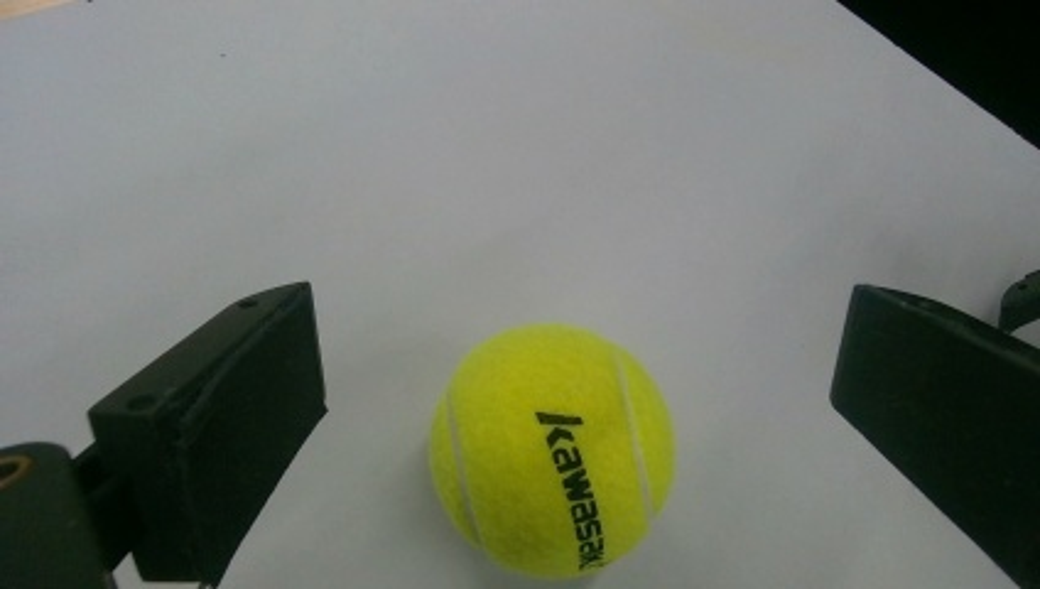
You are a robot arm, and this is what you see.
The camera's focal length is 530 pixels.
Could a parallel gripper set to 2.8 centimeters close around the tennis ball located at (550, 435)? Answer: No
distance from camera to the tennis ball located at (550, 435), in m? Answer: About 0.118 meters
